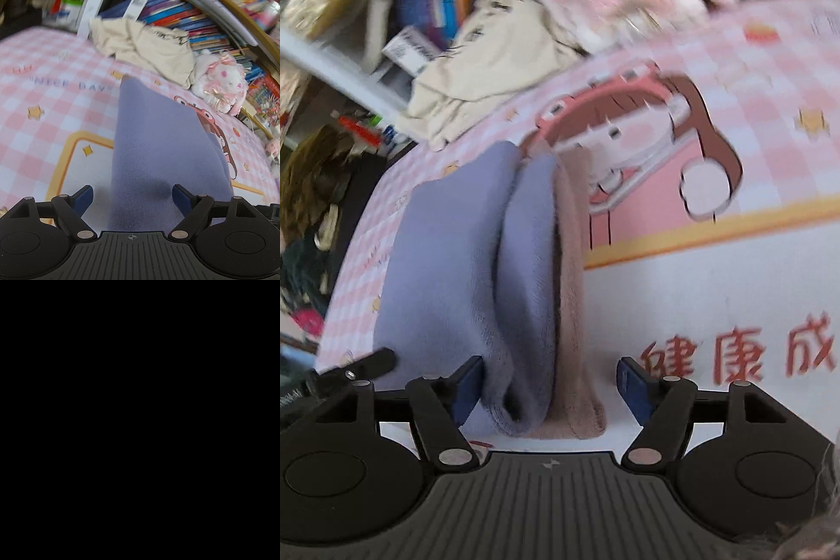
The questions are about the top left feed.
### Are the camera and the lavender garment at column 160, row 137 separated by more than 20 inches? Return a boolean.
False

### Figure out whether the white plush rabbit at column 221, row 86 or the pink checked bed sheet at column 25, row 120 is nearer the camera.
The pink checked bed sheet

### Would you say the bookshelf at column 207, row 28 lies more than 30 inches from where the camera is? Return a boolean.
False

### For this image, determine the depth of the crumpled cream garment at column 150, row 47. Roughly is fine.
About 16 inches

